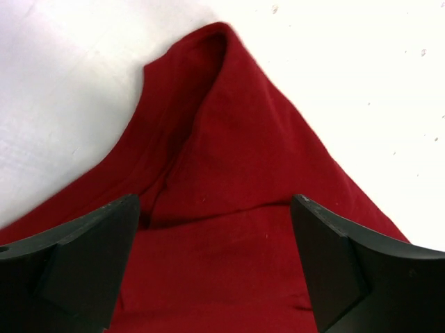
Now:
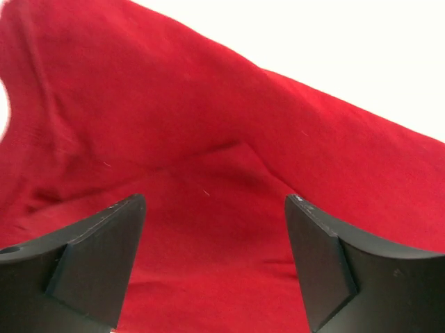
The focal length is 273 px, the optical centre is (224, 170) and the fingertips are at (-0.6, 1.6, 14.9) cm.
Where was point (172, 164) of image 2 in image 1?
[251, 208]
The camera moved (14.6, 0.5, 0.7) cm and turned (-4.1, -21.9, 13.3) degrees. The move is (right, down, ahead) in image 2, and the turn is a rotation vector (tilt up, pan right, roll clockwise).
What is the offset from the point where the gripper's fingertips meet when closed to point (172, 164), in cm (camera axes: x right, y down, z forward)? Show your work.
Match in image 1: (251, 208)
Lens distortion: small
With the camera's turn undone = (251, 208) rotated by (4.1, 21.9, -13.3) degrees = (372, 170)
Parallax in x = 372 - 172 = 200 px
Pixels from centre = 372 - 224 = 148 px
Depth = (focal length · move right - pixels from centre · move ahead) / parallax = (273 · 14.6 - 148 · 0.7) / 200 = (3985.8 - 103.6) / 200 = 3882.2 / 200 = 19.4 cm
Right of the camera = (x - centre x) · depth / focal length = (172 - 224) · 19.4 / 273 = -3.7 cm
Down from the camera = (y - centre y) · depth / focal length = (164 - 170) · 19.4 / 273 = -0.4 cm
Offset = (right, down, depth) - fingertips = (-3.7, -0.4, 19.4) - (-0.6, 1.6, 14.9) = (-3.1, -2.0, 4.5) cm
Between the fingers? no
